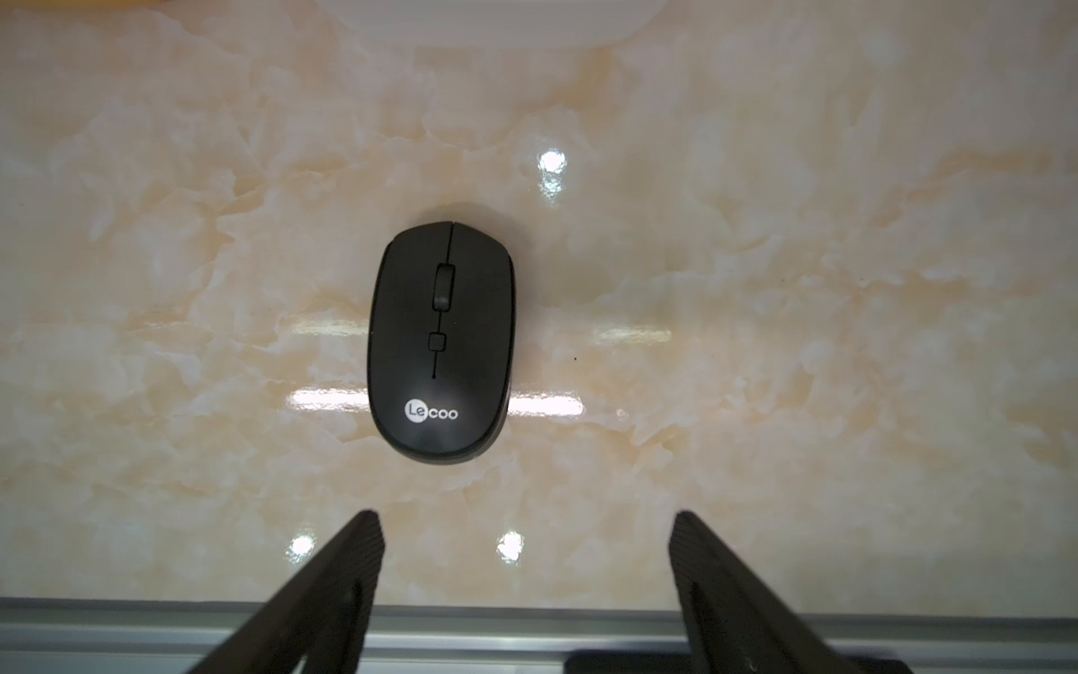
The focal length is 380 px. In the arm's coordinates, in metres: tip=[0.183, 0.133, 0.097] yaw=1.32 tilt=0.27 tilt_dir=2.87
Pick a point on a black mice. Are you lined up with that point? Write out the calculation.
Black mice: pixel (443, 307)
Spot straight below the gripper: (528, 402)
Offset right in the picture ≈ -0.033 m
Offset up in the picture ≈ 0.046 m
Picture right, in the arm's axes = (cos(yaw), sin(yaw)) = (cos(1.32), sin(1.32)) = (0.248, 0.969)
Picture up, in the arm's axes = (-sin(yaw), cos(yaw)) = (-0.969, 0.248)
Move = offset right · picture right + offset up · picture up = -0.033 · (0.248, 0.969) + 0.046 · (-0.969, 0.248) = (-0.053, -0.021) m
New position = tip + move = (0.183, 0.133) + (-0.053, -0.021) = (0.130, 0.112) m
Distance to move = √((-0.053)² + (-0.021)²) = 0.057 m
Lined up (within 0.02 m)? 0.057 ≥ 0.02, so no
